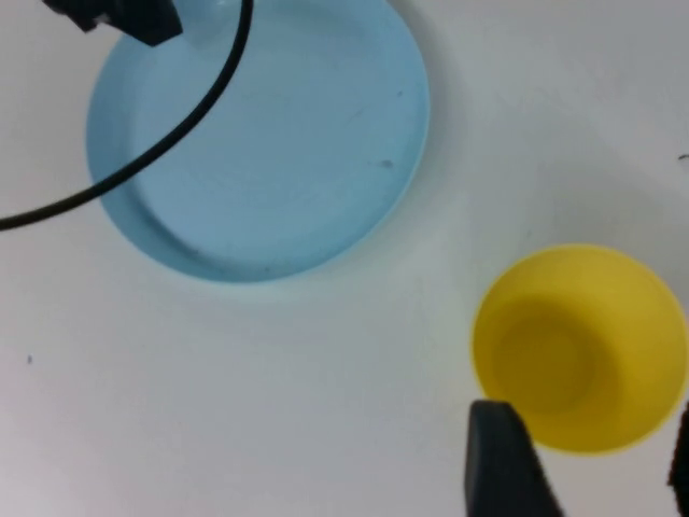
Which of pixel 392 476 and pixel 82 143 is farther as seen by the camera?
pixel 82 143

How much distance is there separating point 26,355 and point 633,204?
12.94 inches

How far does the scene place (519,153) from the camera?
1.124ft

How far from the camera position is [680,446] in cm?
29.3

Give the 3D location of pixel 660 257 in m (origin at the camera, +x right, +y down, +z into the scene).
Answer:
(0.158, -0.004, 0.320)

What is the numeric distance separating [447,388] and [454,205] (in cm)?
9.4

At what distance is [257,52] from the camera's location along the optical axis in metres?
0.375

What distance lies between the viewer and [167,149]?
14.67 inches

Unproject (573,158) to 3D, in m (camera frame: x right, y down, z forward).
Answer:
(0.123, -0.055, 0.339)

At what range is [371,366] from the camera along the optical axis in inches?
12.90

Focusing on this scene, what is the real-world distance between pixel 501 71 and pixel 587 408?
18.2 cm

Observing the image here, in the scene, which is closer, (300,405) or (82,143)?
(300,405)

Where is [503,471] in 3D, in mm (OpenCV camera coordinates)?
(23, 28, 88)

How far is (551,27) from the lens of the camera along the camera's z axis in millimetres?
358

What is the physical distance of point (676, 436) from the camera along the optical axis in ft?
0.984

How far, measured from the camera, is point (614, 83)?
1.133 feet

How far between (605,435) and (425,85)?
194 mm

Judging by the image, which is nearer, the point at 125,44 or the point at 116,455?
the point at 116,455

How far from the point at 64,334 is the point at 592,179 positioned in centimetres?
29.1

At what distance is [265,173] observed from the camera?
356mm

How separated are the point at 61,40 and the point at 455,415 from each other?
319 mm
